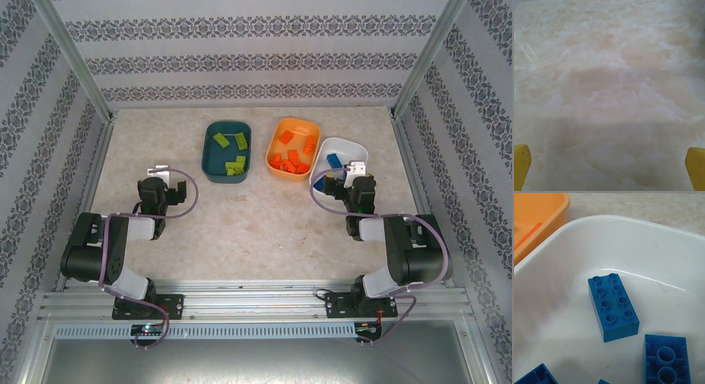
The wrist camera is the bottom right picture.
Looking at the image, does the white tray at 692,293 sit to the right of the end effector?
Yes
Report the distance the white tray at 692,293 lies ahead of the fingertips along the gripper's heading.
139 mm
